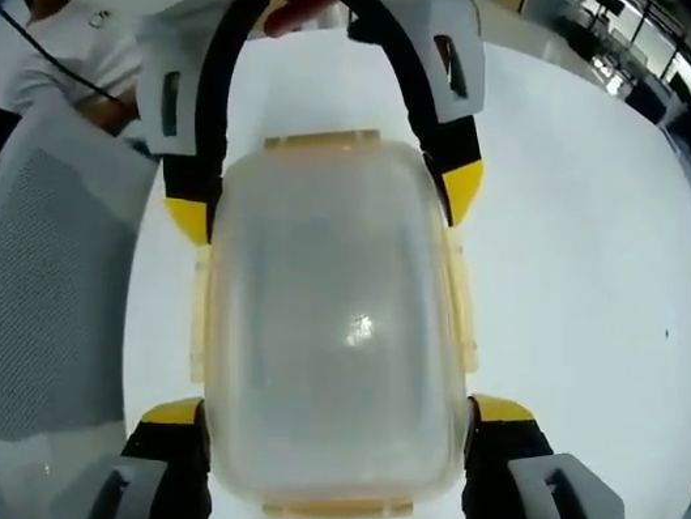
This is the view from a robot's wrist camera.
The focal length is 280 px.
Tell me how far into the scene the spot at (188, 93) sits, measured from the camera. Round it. 7 cm.
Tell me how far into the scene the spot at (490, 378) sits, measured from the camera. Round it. 16 cm.
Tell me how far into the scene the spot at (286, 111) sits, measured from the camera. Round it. 24 cm.
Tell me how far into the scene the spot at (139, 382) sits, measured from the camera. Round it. 16 cm.
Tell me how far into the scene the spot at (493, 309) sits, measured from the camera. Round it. 17 cm.
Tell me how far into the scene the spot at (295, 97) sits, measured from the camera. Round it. 25 cm.
